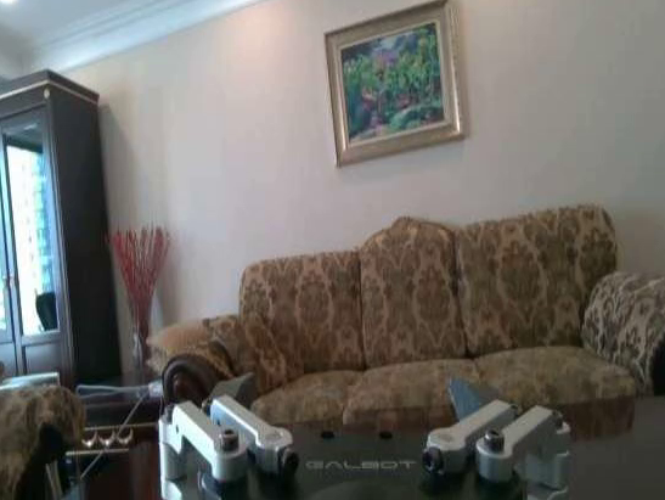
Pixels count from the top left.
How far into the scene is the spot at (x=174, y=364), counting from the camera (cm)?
About 179.4 cm.
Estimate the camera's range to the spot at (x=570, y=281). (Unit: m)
About 1.925 m.
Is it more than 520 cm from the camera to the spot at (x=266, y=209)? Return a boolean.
False
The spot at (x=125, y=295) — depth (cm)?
About 292.3 cm.
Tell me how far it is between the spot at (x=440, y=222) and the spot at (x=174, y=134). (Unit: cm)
About 190.9 cm.
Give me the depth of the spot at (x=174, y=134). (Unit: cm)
About 282.9 cm.
